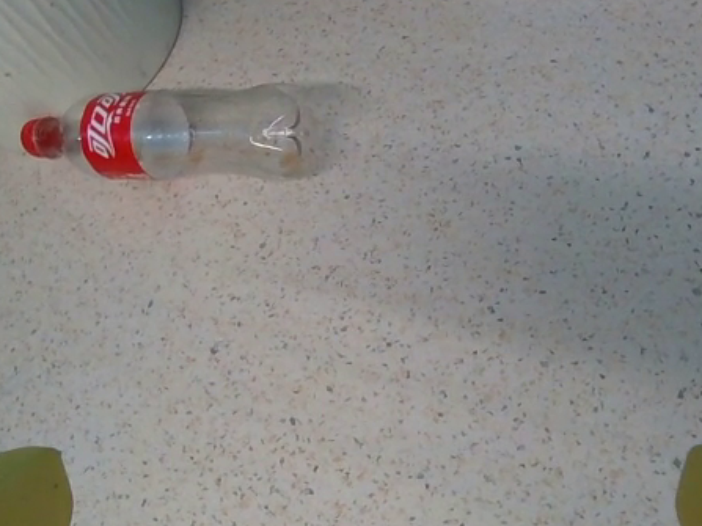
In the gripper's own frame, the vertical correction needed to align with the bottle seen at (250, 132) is 3.0 centimeters down.
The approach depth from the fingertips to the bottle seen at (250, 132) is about 30.2 centimeters.
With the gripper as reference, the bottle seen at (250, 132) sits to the left.
